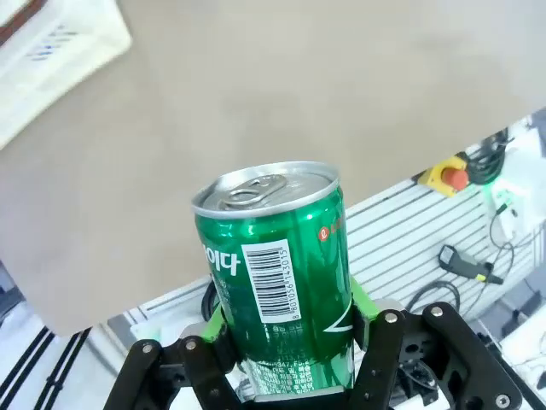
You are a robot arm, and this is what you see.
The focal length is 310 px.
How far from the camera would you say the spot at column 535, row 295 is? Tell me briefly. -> 657 mm.
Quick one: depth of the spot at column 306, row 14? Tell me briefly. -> 335 mm, roughly.
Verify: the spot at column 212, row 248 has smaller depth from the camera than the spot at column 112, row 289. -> yes
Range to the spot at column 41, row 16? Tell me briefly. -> 282 mm.
